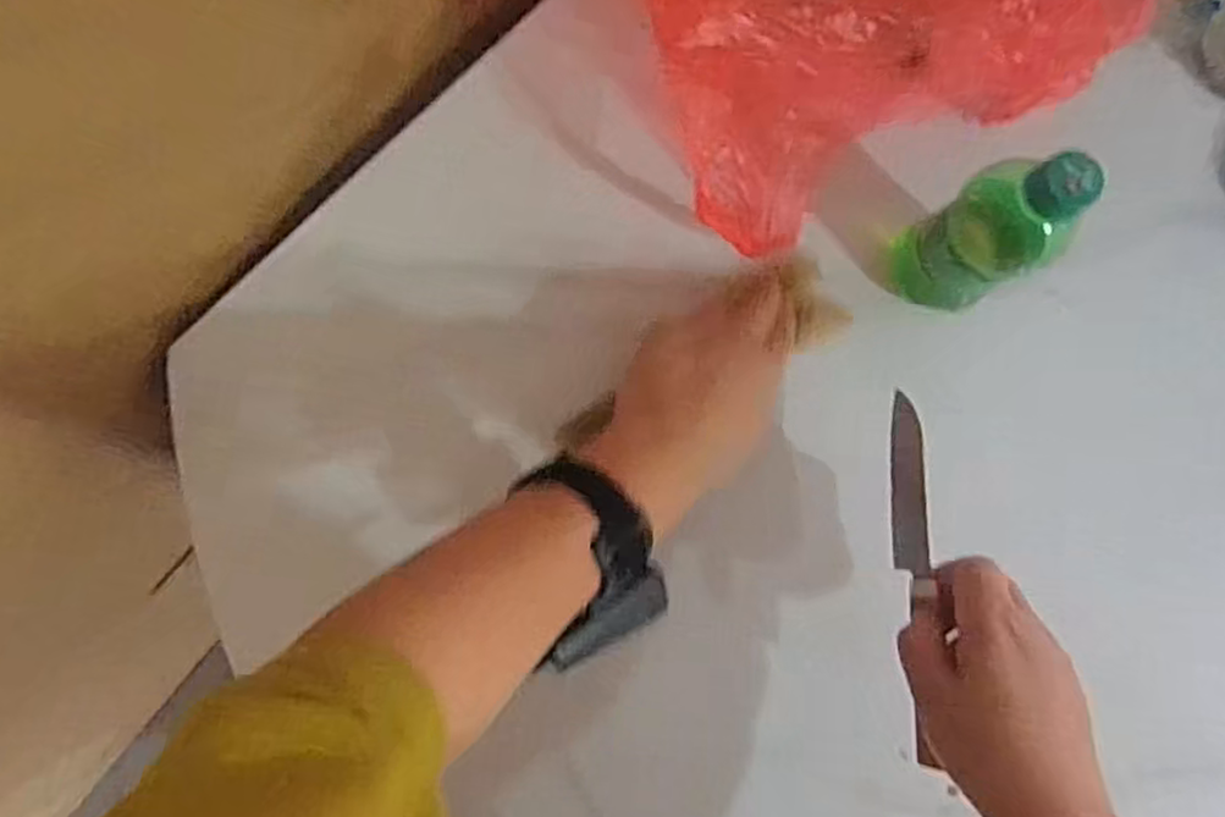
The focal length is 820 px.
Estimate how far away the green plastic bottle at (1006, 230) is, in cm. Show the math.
Opposite edges: (886, 287), (1102, 169)
Real size: about 13.8 cm
Apparent size = sqrt((1102 - 886)^2 + (287 - 169)^2) = 246 px
Depth = focal length * real size / apparent size = 820 * 13.8 / 246 = 46.0 cm
